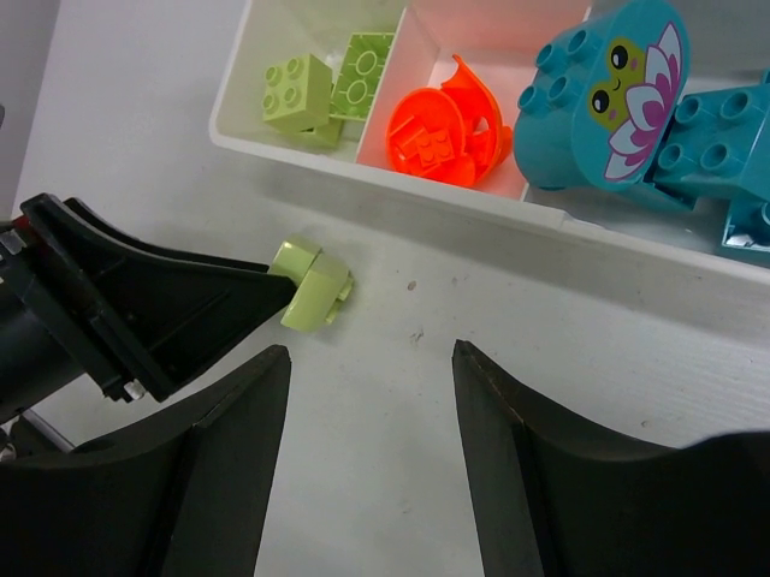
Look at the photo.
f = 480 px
If the gripper and the cyan-blue lego located at [597, 105] were listed in the camera's left-to-right order, would the cyan-blue lego located at [597, 105] come last?

yes

With pixel x growing to the right, is the x of the cyan-blue lego located at [597, 105] minus the x of the yellow-green lego located at [297, 99] positive or negative?

positive

